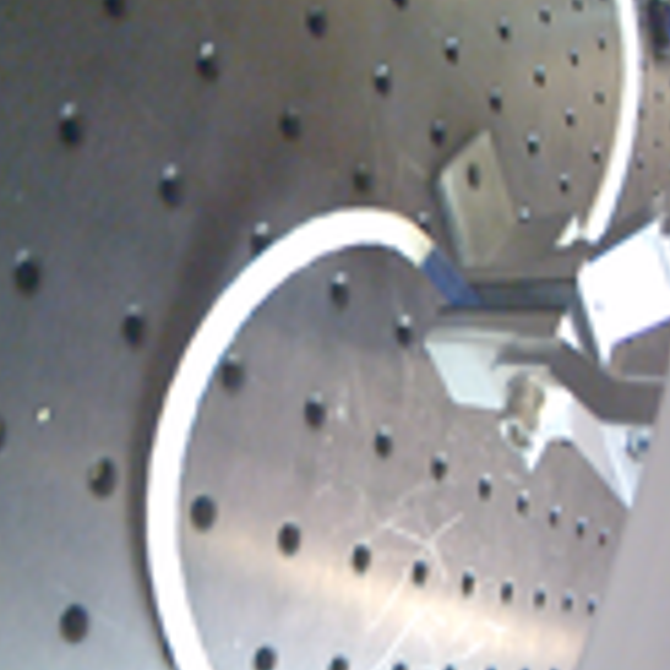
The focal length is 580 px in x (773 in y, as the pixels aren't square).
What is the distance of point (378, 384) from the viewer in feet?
0.528

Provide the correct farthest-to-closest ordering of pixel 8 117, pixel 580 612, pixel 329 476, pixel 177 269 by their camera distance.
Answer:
pixel 580 612 > pixel 329 476 > pixel 177 269 > pixel 8 117

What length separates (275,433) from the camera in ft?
0.460

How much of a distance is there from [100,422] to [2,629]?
0.039 m

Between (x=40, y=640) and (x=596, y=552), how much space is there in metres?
0.230

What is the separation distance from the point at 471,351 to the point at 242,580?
6.8cm

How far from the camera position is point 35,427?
106 millimetres

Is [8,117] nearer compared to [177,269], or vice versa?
[8,117]

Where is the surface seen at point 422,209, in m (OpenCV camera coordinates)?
(0.026, -0.029, 0.173)

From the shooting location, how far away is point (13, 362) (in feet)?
0.339

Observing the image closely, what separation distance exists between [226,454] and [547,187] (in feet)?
0.504

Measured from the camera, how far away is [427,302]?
0.173 metres

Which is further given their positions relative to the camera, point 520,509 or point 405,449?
point 520,509

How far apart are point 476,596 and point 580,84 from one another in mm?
173

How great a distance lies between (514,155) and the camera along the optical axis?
0.670 feet

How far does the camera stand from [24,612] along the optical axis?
0.337 ft

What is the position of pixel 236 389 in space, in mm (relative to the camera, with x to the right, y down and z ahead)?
(-23, 10, 135)

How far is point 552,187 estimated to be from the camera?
0.725 ft

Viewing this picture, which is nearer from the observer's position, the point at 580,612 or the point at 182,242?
the point at 182,242

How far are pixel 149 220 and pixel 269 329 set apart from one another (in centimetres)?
3.5

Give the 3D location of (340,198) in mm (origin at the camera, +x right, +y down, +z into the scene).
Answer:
(1, -27, 154)

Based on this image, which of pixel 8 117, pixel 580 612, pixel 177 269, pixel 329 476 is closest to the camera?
pixel 8 117

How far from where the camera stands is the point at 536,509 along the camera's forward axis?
0.211 m
